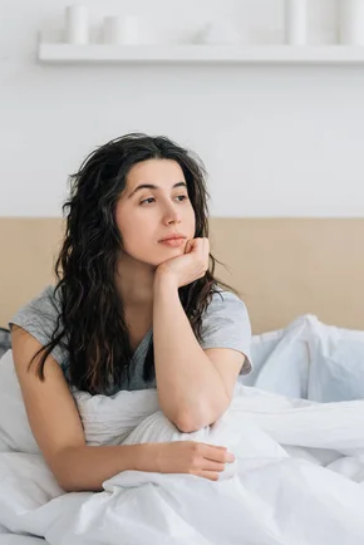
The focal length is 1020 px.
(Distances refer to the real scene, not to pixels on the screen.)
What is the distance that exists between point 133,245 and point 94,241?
8 centimetres

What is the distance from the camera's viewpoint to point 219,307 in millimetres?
2089

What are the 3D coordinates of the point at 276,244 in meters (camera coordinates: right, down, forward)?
(0.26, -0.08, 2.83)

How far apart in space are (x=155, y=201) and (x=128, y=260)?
140mm

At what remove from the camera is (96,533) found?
1.58 meters

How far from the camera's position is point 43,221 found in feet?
9.30

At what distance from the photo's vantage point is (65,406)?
75.8 inches

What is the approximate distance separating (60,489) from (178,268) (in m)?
0.48

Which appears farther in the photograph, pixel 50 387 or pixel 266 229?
pixel 266 229

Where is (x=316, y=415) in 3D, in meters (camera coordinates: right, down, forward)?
(0.27, 0.28, 2.01)

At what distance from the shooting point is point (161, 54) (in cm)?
281

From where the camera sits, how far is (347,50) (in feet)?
9.21

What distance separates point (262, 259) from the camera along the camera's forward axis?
2.83m

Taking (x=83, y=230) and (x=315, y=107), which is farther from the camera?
(x=315, y=107)

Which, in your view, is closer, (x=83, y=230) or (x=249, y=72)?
(x=83, y=230)

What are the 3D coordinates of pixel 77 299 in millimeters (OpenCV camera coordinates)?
(-209, 54, 2037)

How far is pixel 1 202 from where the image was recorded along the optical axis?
9.51ft

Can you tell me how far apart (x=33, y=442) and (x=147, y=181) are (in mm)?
568

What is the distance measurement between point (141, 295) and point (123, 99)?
0.98 metres

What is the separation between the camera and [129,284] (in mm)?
2088

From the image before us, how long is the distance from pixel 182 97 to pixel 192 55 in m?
0.14
